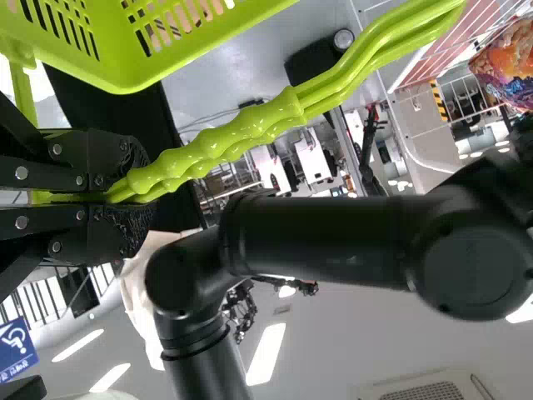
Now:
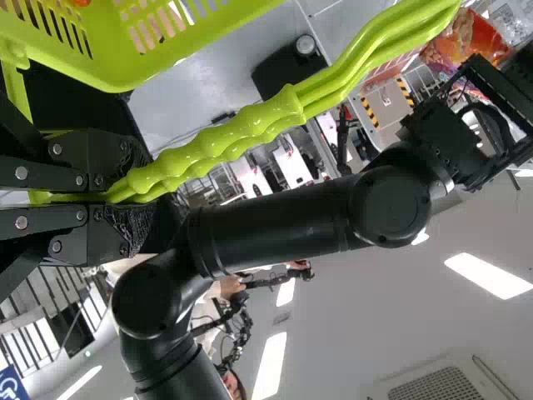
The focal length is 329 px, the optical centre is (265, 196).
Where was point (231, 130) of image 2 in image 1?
moved
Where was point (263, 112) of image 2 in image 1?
moved
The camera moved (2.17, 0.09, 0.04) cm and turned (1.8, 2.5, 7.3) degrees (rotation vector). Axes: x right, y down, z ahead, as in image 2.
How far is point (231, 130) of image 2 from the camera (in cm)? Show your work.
In image 1: it moved, so can't triangulate
Depth ≈ 16.9 cm
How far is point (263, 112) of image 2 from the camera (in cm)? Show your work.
In image 1: it moved, so can't triangulate
Depth ≈ 17.0 cm
